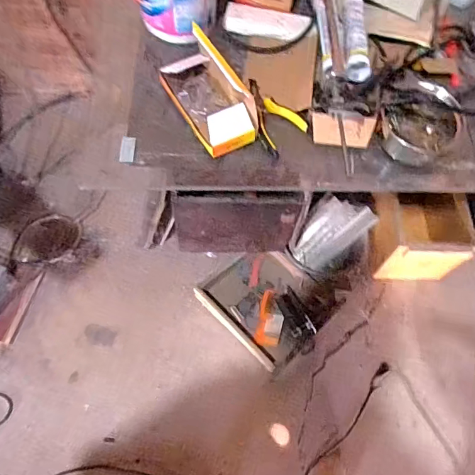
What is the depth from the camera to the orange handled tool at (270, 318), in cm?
142.3
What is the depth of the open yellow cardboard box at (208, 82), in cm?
74.0
